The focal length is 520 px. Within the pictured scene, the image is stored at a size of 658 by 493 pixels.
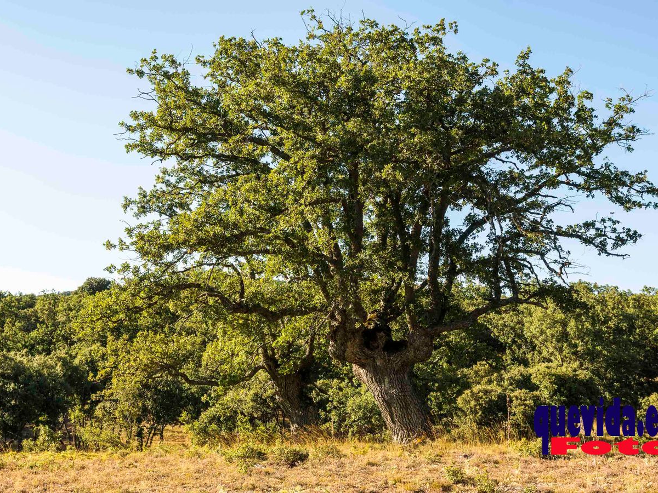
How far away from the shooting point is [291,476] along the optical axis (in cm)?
1055

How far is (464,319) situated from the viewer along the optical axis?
14.3 meters

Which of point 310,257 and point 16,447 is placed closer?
point 310,257

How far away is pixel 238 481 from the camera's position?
10260 millimetres

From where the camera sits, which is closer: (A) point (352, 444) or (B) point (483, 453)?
(B) point (483, 453)

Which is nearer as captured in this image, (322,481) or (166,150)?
(322,481)

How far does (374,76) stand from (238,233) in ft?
16.7

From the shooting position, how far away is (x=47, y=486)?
34.2ft

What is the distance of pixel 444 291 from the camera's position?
582 inches

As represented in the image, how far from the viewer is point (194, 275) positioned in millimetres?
14836

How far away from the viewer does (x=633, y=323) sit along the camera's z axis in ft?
94.7

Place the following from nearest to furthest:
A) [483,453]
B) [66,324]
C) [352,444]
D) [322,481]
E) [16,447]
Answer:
[322,481], [483,453], [352,444], [16,447], [66,324]

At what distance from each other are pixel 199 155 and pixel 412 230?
6.45 meters

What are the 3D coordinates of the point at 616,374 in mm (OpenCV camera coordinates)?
(14066, 6287, 25253)

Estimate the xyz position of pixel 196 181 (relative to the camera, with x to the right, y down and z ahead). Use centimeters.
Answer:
(-399, -197, 1573)

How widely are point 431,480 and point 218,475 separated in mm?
4378

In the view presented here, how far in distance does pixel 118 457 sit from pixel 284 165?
892cm

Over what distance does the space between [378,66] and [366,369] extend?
8.34 meters

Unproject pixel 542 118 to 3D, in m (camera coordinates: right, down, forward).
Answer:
(5.43, -3.26, 13.17)

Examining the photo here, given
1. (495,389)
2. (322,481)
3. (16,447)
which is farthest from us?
(16,447)

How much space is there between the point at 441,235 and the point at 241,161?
6.09 m

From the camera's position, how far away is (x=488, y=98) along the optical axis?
13.0m

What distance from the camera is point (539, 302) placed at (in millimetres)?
14530
